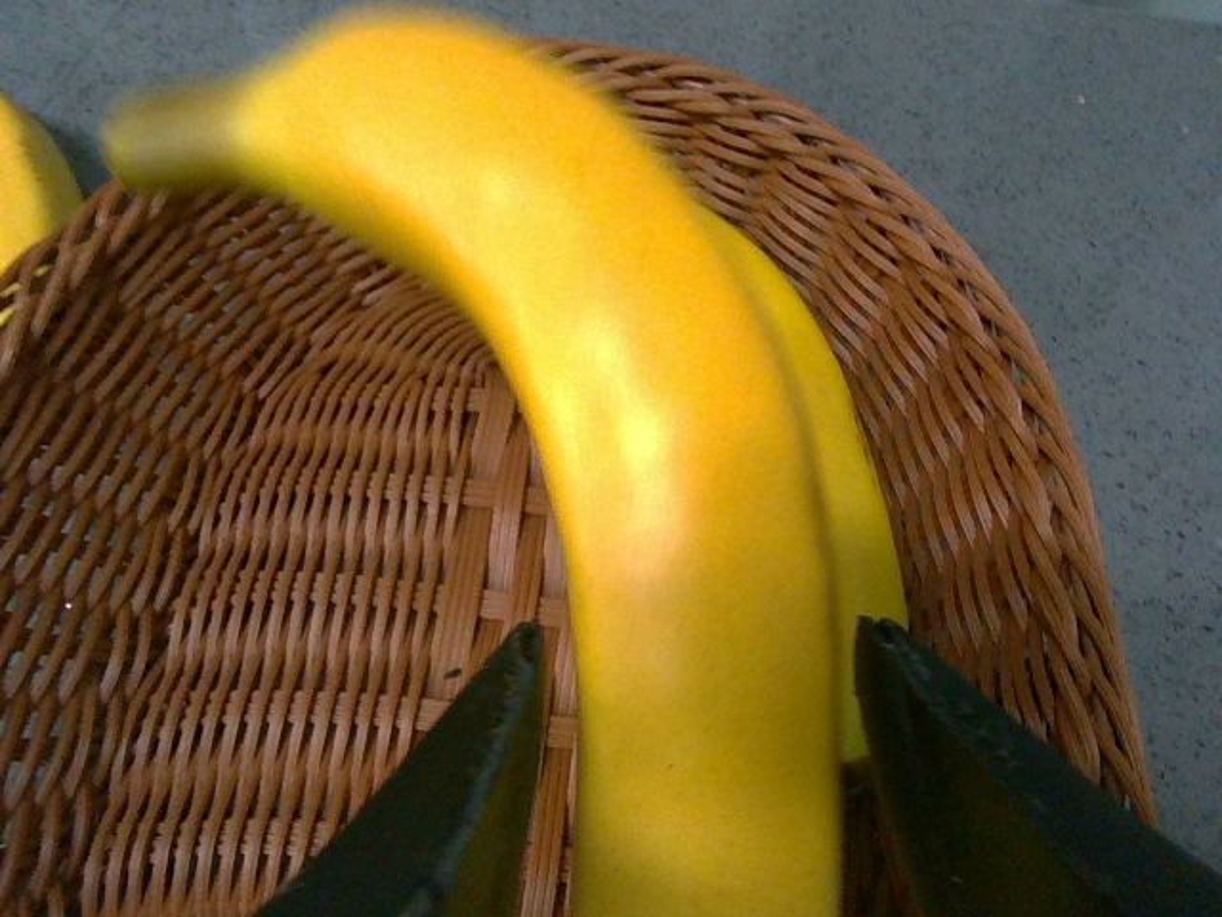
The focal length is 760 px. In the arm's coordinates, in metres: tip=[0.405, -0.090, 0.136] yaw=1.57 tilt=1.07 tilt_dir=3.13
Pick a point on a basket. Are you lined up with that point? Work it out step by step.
Basket: at (277, 526)
Going straight down, the gripper lands at: (671, 638)
Offset right in the image ≈ -0.099 m
Offset up in the image ≈ 0.063 m
Image right, in the arm's axes = (cos(yaw), sin(yaw)) = (cos(1.57), sin(1.57)) = (0.001, 1.000)
Image up, in the arm's axes = (-sin(yaw), cos(yaw)) = (-1.000, 0.001)
Move = offset right × image right + offset up × image up = -0.099 × (0.001, 1.000) + 0.063 × (-1.000, 0.001) = (-0.063, -0.099) m
New position = tip + move = (0.405, -0.090) + (-0.063, -0.099) = (0.342, -0.189) m
Length of the move = √((-0.063)² + (-0.099)²) = 0.117 m
Lined up (within 0.02 m)? 0.117 ≥ 0.02, so no
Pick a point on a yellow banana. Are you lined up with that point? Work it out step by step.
Yellow banana: at (41, 191)
Going straight down, the gripper lands at: (671, 638)
Offset right in the image ≈ -0.189 m
Offset up in the image ≈ 0.166 m
Image right, in the arm's axes = (cos(yaw), sin(yaw)) = (cos(1.57), sin(1.57)) = (0.001, 1.000)
Image up, in the arm's axes = (-sin(yaw), cos(yaw)) = (-1.000, 0.001)
Move = offset right × image right + offset up × image up = -0.189 × (0.001, 1.000) + 0.166 × (-1.000, 0.001) = (-0.166, -0.189) m
New position = tip + move = (0.405, -0.090) + (-0.166, -0.189) = (0.239, -0.279) m
Length of the move = √((-0.166)² + (-0.189)²) = 0.252 m
Lined up (within 0.02 m)? 0.252 ≥ 0.02, so no
